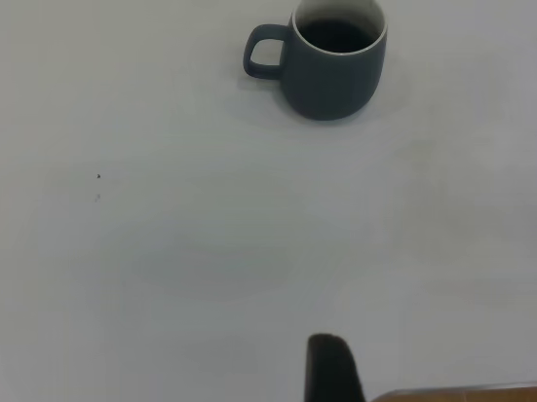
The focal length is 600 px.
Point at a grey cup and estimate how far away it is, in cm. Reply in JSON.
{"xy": [332, 68], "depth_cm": 52.4}
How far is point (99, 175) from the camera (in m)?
0.565
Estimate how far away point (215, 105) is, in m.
0.597
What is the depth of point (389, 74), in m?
0.607
